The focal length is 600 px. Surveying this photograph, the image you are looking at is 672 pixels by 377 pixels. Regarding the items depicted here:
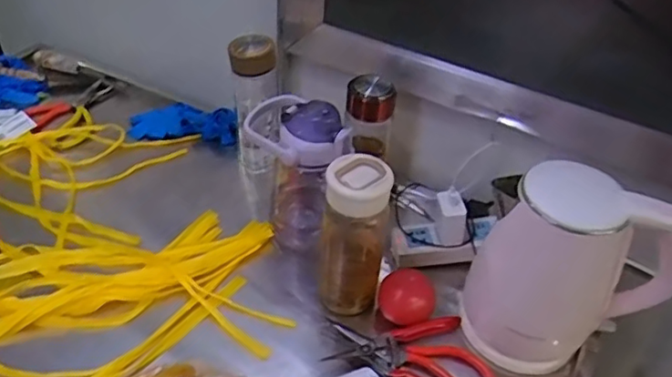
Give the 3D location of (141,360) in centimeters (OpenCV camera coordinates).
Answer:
(-22.0, 19.5, 67.3)

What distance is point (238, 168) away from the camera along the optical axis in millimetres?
1000

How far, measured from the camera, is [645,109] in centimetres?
86.9

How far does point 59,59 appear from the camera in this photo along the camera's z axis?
116.4 cm

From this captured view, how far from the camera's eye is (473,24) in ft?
3.341

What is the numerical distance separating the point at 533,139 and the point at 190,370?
52.9cm

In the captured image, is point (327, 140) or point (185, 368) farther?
point (327, 140)

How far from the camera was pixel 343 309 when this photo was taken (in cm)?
75.4

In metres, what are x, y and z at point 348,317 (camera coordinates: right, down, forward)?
(0.016, 0.164, 0.757)

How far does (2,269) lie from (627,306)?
0.769 meters

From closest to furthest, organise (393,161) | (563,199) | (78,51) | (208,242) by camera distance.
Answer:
(563,199), (208,242), (393,161), (78,51)

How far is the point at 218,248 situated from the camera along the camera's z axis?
2.655 ft

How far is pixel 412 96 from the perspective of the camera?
0.873 metres

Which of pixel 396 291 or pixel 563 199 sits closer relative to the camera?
pixel 563 199

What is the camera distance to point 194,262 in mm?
790

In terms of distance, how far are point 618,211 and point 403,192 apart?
0.373 meters

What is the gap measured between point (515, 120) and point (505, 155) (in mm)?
82

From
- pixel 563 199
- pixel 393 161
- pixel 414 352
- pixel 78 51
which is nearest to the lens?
pixel 563 199

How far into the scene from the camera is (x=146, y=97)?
111.4cm

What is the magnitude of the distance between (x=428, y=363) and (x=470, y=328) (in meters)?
0.076

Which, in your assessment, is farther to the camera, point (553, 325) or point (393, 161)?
point (393, 161)

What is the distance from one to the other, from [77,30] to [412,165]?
732mm

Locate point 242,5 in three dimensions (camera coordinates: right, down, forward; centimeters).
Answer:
(-15.0, -29.3, 95.8)
